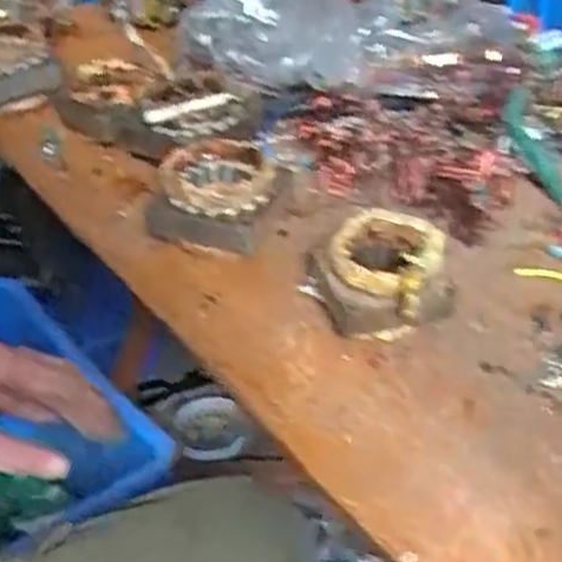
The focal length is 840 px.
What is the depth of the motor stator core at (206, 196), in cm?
56.7
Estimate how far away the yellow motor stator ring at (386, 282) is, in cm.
51.3
